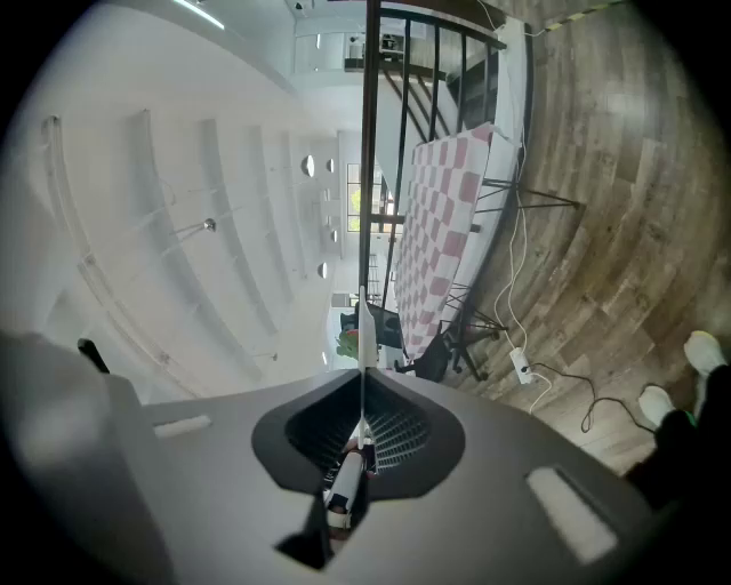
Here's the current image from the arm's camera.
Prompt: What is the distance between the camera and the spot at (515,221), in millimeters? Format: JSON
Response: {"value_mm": 986}

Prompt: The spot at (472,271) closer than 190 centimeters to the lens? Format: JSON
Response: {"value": true}

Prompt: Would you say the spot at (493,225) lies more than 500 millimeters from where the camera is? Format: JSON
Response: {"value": true}

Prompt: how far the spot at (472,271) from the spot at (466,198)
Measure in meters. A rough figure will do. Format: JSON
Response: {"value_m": 1.15}

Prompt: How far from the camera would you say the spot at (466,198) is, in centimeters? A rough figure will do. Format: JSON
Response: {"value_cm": 46}

